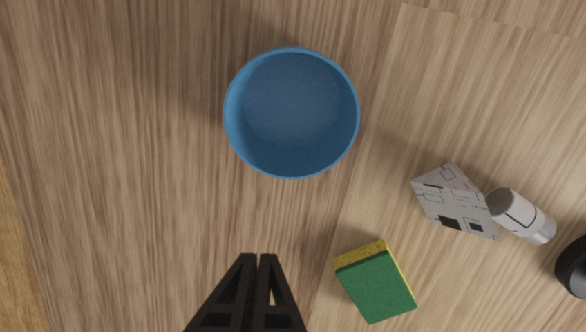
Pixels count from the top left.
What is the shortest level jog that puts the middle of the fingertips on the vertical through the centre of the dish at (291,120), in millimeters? 14
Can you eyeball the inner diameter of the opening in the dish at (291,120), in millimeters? 99
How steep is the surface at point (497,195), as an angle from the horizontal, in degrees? 90
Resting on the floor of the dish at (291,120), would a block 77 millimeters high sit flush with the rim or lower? no
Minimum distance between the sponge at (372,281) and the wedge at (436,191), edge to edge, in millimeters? 50
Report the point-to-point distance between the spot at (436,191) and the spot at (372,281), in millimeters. 119
